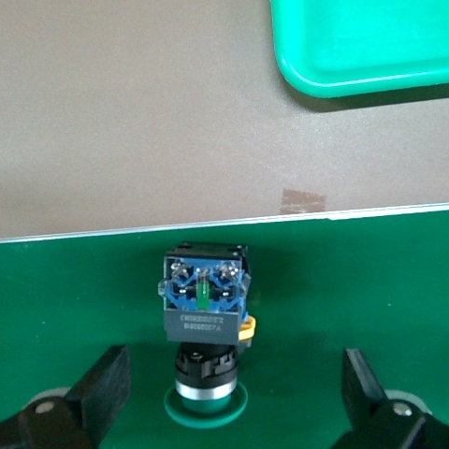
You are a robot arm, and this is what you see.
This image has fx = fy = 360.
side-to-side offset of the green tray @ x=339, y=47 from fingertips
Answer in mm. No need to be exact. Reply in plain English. From here, 60 mm to the right.
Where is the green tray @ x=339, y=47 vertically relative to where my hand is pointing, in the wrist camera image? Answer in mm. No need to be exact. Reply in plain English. Estimate: 166 mm up.
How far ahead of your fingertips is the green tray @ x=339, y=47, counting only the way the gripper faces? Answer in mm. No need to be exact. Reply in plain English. It's 87 mm.
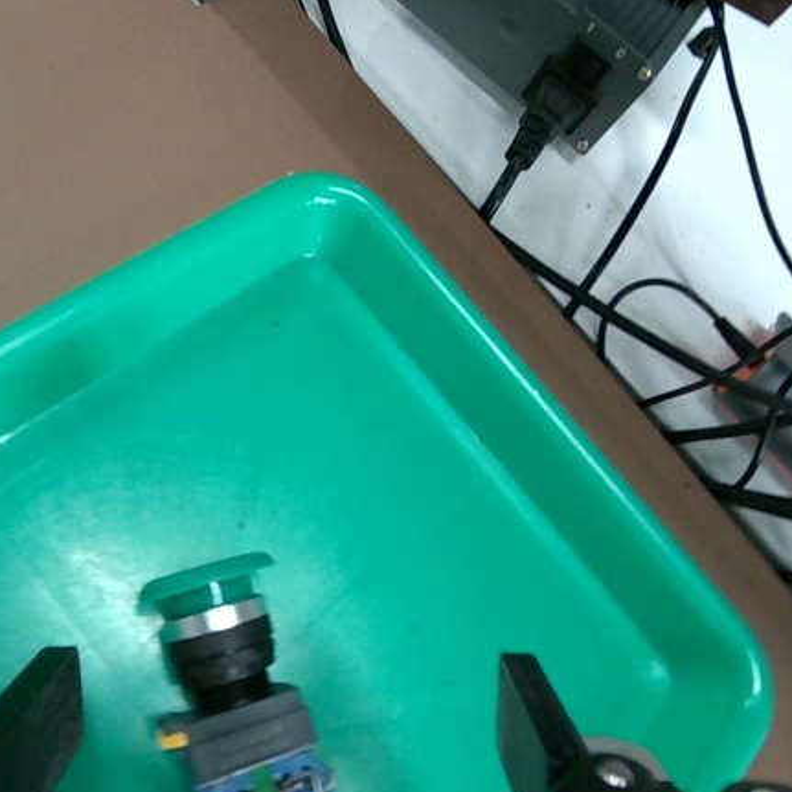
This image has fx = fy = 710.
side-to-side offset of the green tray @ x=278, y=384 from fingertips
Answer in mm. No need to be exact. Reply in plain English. From here, 11 mm to the left.
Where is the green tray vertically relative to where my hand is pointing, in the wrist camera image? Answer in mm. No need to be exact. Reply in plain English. Estimate: 58 mm up.
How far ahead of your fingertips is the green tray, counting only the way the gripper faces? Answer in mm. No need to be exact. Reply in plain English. It's 95 mm.
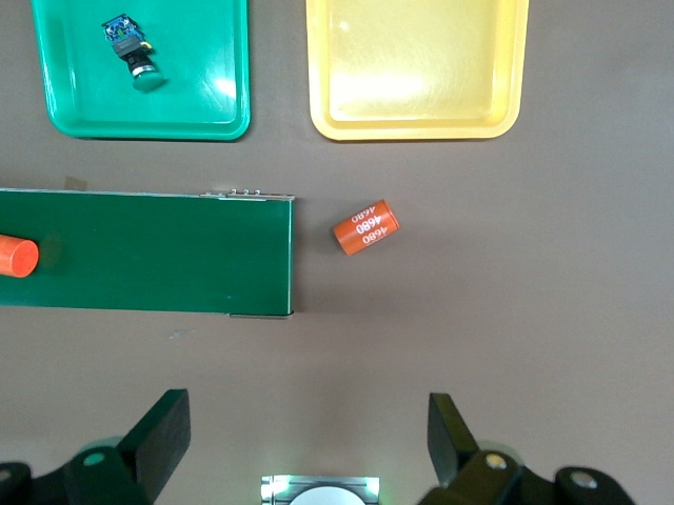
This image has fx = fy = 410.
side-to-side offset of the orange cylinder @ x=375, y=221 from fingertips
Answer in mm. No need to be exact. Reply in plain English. From here, 61 mm to the right.
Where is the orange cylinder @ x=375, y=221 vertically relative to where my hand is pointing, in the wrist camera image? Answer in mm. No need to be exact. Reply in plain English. Estimate: 59 mm up.
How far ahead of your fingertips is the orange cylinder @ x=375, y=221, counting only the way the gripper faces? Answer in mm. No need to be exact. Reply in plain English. It's 381 mm.
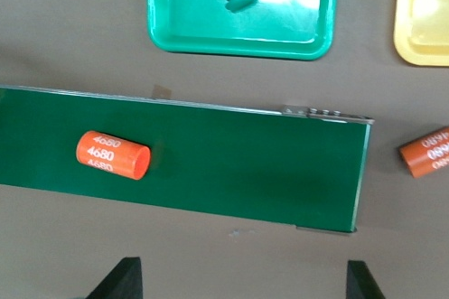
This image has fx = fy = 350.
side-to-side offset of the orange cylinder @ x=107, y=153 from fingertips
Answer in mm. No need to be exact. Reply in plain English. From here, 203 mm to the left.
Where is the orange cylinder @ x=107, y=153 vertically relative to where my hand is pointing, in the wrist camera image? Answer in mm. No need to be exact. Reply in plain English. Estimate: 10 mm up.
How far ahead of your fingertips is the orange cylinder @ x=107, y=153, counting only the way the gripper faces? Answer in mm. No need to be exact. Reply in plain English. It's 302 mm.
